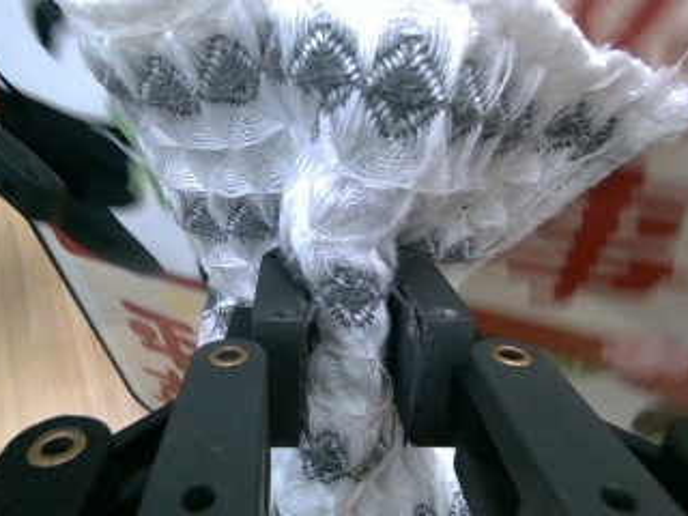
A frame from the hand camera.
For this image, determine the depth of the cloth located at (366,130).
Roughly 6.6 centimetres from the viewpoint.
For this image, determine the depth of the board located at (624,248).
Roughly 12.0 centimetres from the viewpoint.
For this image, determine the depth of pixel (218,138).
Roughly 7.7 centimetres from the viewpoint.
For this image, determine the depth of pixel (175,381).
Roughly 25.5 centimetres from the viewpoint.
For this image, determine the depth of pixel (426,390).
Roughly 7.8 centimetres from the viewpoint.
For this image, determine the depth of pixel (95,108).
Roughly 13.9 centimetres from the viewpoint.
